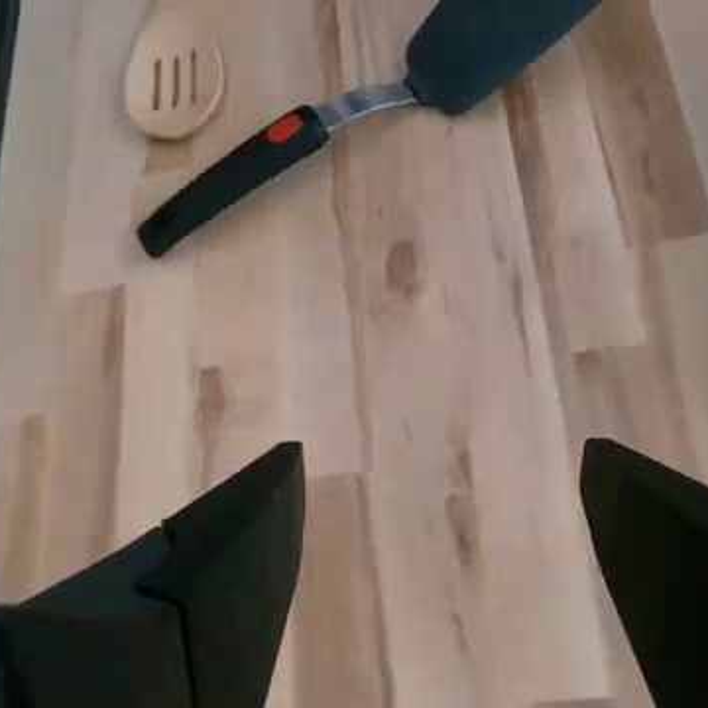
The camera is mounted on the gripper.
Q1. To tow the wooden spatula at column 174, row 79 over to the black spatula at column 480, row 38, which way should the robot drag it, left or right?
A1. right

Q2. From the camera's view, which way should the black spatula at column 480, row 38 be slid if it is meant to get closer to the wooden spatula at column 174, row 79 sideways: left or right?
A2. left

